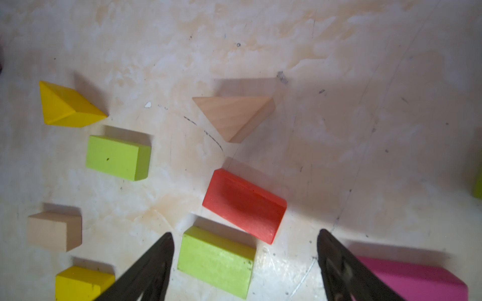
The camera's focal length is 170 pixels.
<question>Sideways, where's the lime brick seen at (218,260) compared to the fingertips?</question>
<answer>19 mm left</answer>
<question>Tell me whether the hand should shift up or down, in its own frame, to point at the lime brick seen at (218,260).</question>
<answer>down</answer>
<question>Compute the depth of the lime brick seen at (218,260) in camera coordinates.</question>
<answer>132 mm</answer>
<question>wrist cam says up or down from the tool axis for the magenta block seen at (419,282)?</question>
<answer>down</answer>
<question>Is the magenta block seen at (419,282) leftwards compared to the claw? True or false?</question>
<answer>false</answer>
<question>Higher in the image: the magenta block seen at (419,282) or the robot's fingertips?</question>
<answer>the robot's fingertips</answer>
